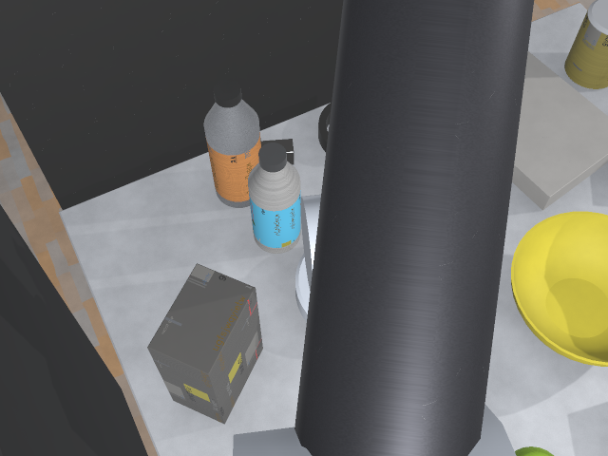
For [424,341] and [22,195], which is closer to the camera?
[424,341]

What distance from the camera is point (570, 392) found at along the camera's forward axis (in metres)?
0.838

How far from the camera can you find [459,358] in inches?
11.78

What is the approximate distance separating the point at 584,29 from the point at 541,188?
237mm

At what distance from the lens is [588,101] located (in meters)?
1.007

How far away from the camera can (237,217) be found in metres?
0.952

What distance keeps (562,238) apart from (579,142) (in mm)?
152

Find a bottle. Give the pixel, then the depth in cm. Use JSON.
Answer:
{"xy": [275, 200], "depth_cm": 82.3}

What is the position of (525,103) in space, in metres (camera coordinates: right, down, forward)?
(0.298, -0.168, 1.005)

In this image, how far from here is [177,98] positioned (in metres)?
1.205

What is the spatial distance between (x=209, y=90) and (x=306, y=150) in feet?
0.979

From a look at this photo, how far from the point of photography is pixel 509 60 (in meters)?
0.300

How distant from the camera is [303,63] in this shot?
4.217 feet

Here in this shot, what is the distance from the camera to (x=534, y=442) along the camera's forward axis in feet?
2.657

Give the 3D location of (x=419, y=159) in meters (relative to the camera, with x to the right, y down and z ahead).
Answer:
(0.045, -0.027, 0.292)

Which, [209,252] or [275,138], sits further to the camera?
[275,138]

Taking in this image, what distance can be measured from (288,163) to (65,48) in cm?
40.7

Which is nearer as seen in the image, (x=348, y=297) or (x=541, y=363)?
(x=348, y=297)
